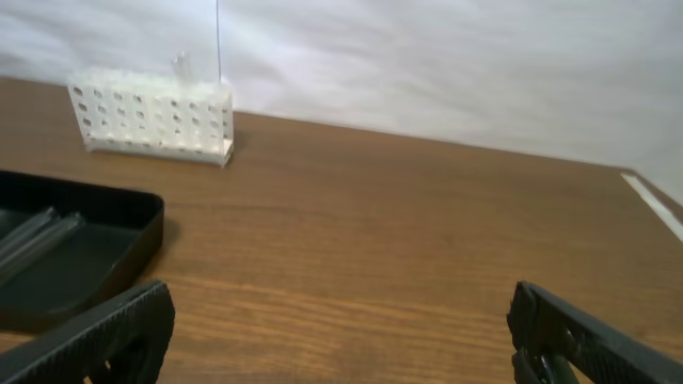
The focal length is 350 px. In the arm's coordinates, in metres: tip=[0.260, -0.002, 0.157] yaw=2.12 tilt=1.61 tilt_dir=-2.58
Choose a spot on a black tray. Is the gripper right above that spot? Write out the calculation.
Black tray: at (91, 267)
Spot straight below the gripper: below the picture
Error right in the picture ≈ -0.204 m
Error up in the picture ≈ 0.134 m
Picture right, in the arm's axes = (cos(yaw), sin(yaw)) = (cos(2.12), sin(2.12)) = (-0.522, 0.853)
Picture up, in the arm's axes = (-sin(yaw), cos(yaw)) = (-0.853, -0.522)
Move = error right × picture right + error up × picture up = -0.204 × (-0.522, 0.853) + 0.134 × (-0.853, -0.522) = (-0.008, -0.244) m
Goal = tip + move = (0.260, -0.002) + (-0.008, -0.244) = (0.252, -0.246) m
Length of the move = √((-0.008)² + (-0.244)²) = 0.244 m
Lined up (within 0.02 m)? 0.244 ≥ 0.02, so no
